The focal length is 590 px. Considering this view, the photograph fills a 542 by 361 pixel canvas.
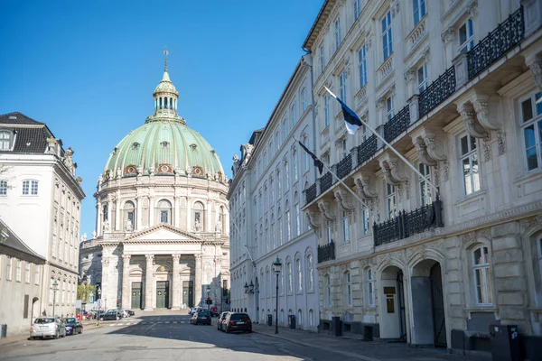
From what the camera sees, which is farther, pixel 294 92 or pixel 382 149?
pixel 294 92

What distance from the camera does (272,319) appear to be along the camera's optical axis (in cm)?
4981

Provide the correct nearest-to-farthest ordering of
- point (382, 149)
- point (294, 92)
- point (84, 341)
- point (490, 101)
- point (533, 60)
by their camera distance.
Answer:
1. point (533, 60)
2. point (490, 101)
3. point (382, 149)
4. point (84, 341)
5. point (294, 92)

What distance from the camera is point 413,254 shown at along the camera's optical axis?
69.9 feet

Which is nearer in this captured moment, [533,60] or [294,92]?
[533,60]

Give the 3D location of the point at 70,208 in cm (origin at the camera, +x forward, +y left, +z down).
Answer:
(6259, 2109, 300)

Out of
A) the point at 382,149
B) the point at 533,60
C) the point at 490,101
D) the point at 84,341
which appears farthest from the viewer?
the point at 84,341

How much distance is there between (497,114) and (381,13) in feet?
34.2

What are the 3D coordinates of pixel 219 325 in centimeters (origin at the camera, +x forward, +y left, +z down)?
(4775, 418, 1166)

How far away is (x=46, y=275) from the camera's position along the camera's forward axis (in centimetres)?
5125

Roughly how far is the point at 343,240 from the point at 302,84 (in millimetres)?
13415

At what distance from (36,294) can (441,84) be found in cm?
4141

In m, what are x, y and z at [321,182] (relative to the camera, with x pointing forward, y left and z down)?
(31.48, -2.66, 0.12)

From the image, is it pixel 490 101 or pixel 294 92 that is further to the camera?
pixel 294 92

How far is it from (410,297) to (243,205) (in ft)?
159

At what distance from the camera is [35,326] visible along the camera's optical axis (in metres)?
36.4

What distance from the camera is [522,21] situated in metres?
13.7

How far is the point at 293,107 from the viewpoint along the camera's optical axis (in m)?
42.8

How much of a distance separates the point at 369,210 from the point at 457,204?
302 inches

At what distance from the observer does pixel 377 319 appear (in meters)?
25.0

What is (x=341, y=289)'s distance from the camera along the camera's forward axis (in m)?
29.8

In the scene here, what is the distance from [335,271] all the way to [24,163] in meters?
32.0

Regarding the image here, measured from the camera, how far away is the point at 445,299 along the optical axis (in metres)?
19.0
